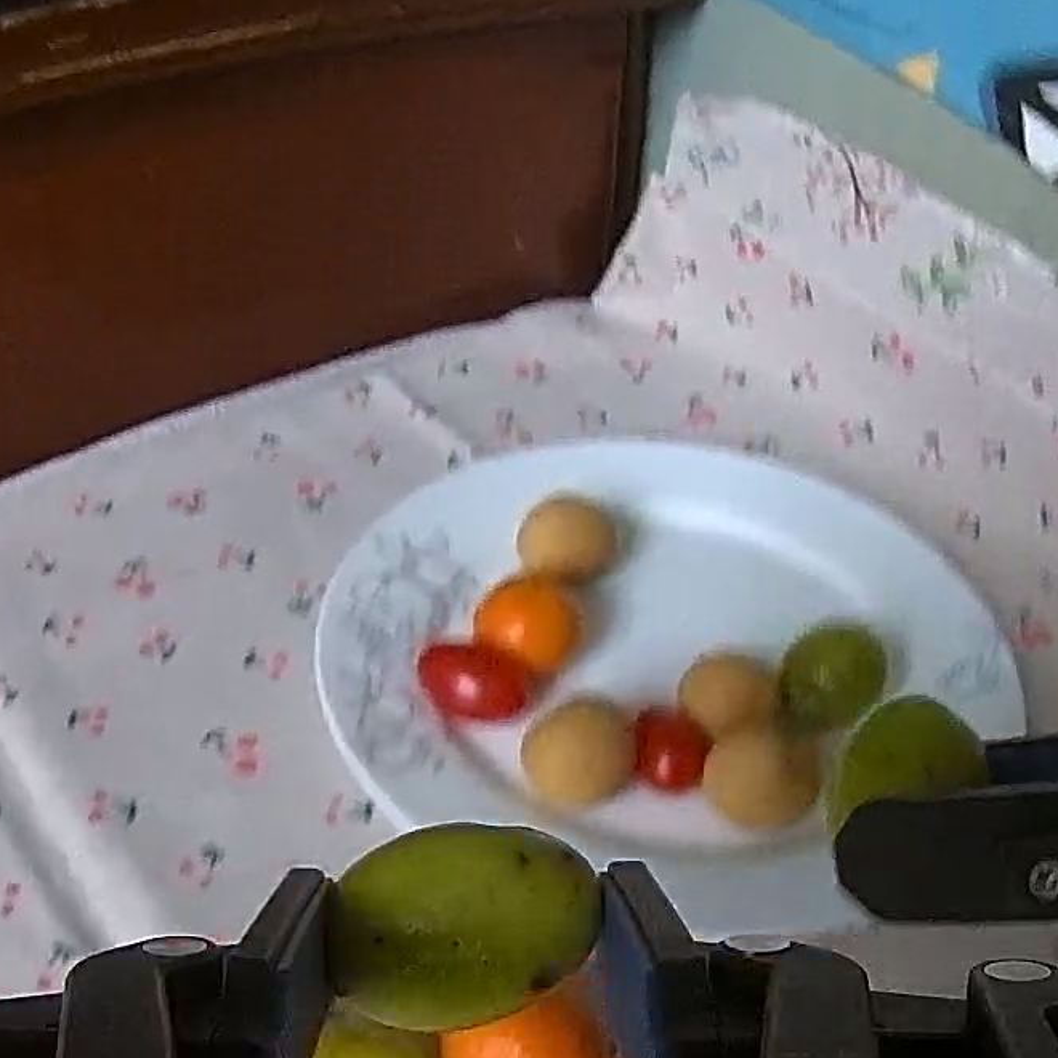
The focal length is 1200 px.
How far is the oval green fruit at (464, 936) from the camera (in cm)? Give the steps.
True size ≈ 2.6 cm
Endpoints: (464, 826), (464, 1026)
Size in pixels = 1026 − 826 = 200 px
Distance from the camera = focal length × true size / size in pixels = 1200 × 2.6 / 200 = 15.6 cm
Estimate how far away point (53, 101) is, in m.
0.34
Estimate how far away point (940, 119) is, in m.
0.39
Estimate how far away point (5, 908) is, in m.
0.28
